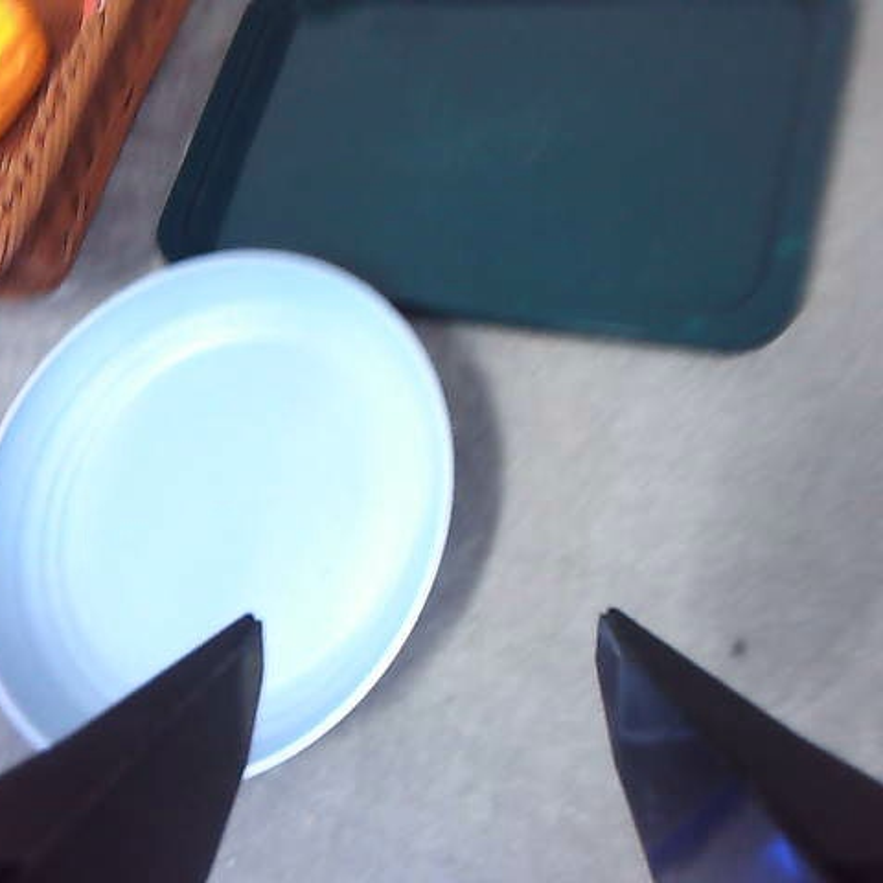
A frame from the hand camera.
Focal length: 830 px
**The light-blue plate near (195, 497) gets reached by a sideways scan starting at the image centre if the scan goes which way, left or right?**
left

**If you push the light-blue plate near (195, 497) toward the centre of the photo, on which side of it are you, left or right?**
left

